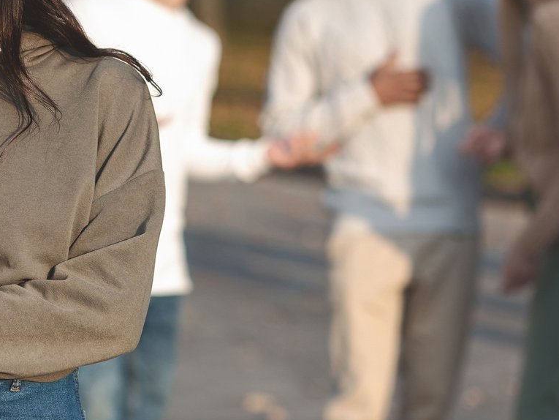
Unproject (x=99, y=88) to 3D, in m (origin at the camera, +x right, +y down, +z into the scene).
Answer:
(-0.28, -0.19, 2.60)

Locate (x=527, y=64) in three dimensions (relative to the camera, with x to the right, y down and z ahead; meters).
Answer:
(0.73, -0.43, 4.98)

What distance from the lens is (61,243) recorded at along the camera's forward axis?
8.35 ft

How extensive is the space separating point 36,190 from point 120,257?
0.16m

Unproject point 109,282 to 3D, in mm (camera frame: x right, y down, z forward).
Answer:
(-257, 110, 2554)

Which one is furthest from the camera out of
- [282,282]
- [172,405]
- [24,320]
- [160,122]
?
[282,282]

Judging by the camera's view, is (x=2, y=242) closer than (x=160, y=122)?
Yes

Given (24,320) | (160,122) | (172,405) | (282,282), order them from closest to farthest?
(24,320)
(160,122)
(172,405)
(282,282)

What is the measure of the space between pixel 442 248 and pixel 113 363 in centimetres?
123

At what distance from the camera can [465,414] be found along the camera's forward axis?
7326mm

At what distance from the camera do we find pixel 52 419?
2598mm

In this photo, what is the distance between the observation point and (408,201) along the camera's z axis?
5.17m

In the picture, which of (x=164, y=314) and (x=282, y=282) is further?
(x=282, y=282)

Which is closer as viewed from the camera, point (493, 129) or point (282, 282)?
point (493, 129)

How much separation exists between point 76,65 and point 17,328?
0.43 metres

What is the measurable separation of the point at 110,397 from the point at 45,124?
1956 millimetres

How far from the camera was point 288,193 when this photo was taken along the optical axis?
14489mm

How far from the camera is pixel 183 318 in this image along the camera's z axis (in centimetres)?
912

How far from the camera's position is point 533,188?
16.6 ft

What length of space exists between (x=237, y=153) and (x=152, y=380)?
712mm

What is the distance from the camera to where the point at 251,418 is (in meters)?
7.17

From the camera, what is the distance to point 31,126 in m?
2.56

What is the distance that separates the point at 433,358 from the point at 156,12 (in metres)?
1.43
